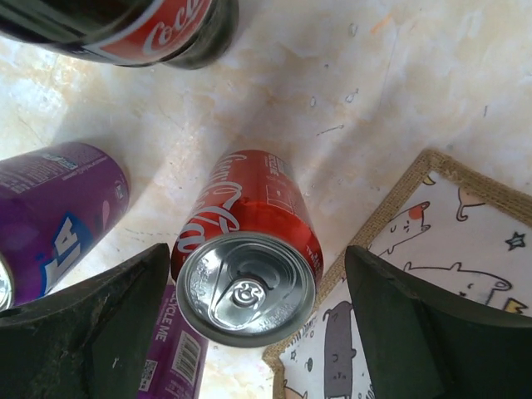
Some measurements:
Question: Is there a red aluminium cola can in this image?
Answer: Yes.

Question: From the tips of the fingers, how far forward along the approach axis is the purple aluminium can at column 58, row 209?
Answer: 1.3 cm in the pointing direction.

